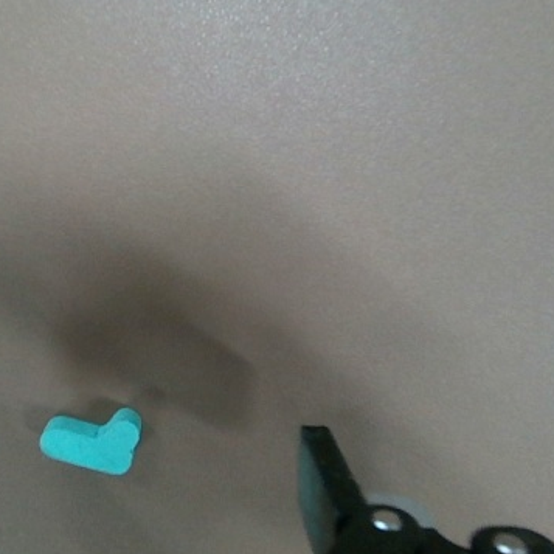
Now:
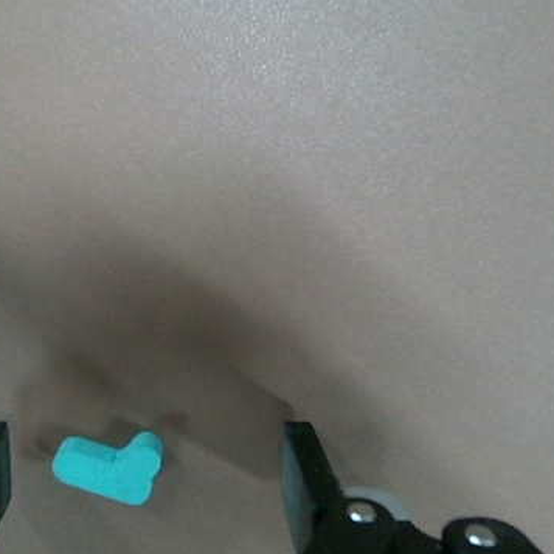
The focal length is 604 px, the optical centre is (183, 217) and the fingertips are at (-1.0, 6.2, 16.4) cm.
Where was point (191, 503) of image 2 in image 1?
[170, 471]
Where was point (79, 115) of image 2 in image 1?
[48, 119]
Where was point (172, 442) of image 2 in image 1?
[150, 417]
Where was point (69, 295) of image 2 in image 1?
[47, 286]
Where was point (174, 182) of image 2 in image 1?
[139, 177]
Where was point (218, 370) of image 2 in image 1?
[190, 349]
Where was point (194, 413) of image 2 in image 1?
[171, 390]
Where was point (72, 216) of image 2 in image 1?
[46, 213]
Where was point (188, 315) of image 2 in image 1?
[160, 299]
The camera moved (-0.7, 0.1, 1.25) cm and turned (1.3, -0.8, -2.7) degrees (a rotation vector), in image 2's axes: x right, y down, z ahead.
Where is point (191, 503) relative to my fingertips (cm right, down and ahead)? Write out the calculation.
Same point in image 1: (170, 471)
Lens distortion: small
Corrected for the turn = (170, 471) rotated by (-1.3, 0.8, 2.7) degrees = (166, 486)
Shift in x = 166 - 191 = -25 px
Pixels from centre = 166 - 183 = -17 px
Depth = (focal length * move right - pixels from centre * move ahead) / shift = (604 * (-0.7) - (-17) * 1.25) / (-25) = (-422.8 - (-21.25)) / (-25) = -401.55 / (-25) = 16.1 cm
Right of the camera = (x - centre x) * depth / focal length = (191 - 183) * 16.1 / 604 = 0.2 cm
Down from the camera = (y - centre y) * depth / focal length = (503 - 217) * 16.1 / 604 = 7.6 cm
Offset = (right, down, depth) - fingertips = (0.2, 7.6, 16.1) - (-1.0, 6.2, 16.4) = (1.2, 1.4, -0.3) cm
Would closing now pinch that exact spot? maybe
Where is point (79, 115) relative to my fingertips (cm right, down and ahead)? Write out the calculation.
Same point in image 1: (48, 119)
Lens distortion: small, but the shift is too small to rely on once the turn is undone
Estimated depth: about 14.5 cm
Right of the camera = (x - centre x) * depth / focal length = (79 - 183) * 14.5 / 604 = -2.5 cm
Down from the camera = (y - centre y) * depth / focal length = (115 - 217) * 14.5 / 604 = -2.4 cm
Offset = (right, down, depth) - fingertips = (-2.5, -2.4, 14.5) - (-1.0, 6.2, 16.4) = (-1.5, -8.6, -1.9) cm
Would closing now pinch that exact spot? no
